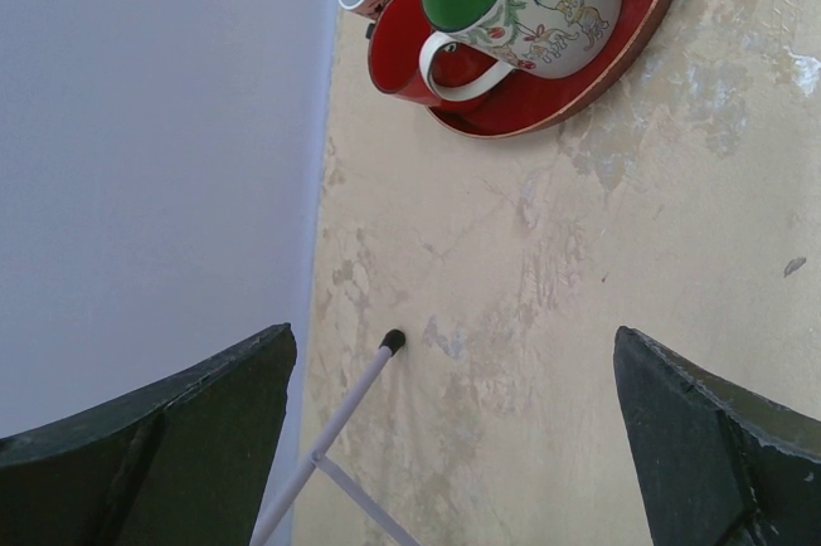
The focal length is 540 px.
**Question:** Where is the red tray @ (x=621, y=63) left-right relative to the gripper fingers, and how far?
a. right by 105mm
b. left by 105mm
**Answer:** a

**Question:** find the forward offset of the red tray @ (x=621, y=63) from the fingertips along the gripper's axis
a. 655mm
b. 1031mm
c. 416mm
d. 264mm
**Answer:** d

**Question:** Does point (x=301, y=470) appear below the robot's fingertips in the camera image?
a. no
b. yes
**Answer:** b

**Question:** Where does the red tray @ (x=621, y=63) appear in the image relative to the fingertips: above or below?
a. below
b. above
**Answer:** b

